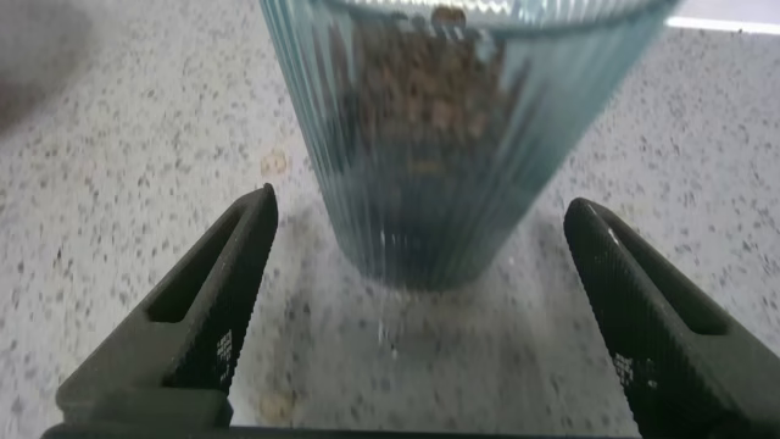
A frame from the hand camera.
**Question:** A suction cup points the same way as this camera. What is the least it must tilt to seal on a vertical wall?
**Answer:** About 57 deg.

